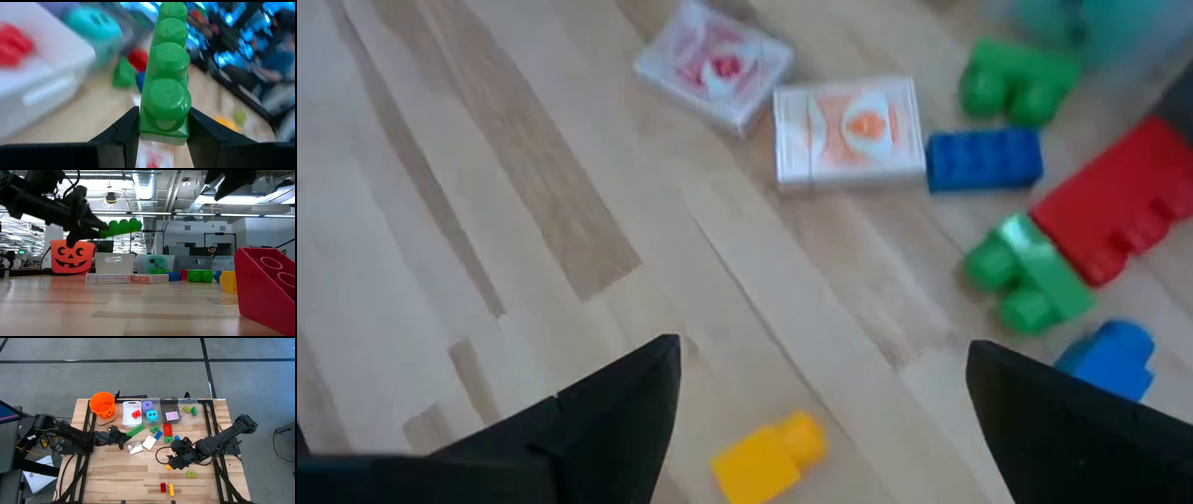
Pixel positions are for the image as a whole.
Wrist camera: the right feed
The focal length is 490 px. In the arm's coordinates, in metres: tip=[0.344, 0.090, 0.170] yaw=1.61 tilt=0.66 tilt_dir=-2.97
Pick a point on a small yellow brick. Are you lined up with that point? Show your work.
Small yellow brick: pixel (768, 462)
Going straight down, the gripper lands at: (832, 398)
Error right in the picture ≈ -0.032 m
Error up in the picture ≈ -0.033 m
Picture right, in the arm's axes = (cos(yaw), sin(yaw)) = (cos(1.61), sin(1.61)) = (-0.039, 0.999)
Picture up, in the arm's axes = (-sin(yaw), cos(yaw)) = (-0.999, -0.039)
Move = error right · picture right + error up · picture up = -0.032 · (-0.039, 0.999) + (-0.033) · (-0.999, -0.039) = (0.034, -0.031) m
New position = tip + move = (0.344, 0.090) + (0.034, -0.031) = (0.378, 0.059) m
Distance to move = √(0.034² + (-0.031)²) = 0.046 m
Lined up (within 0.02 m)? 0.046 ≥ 0.02, so no
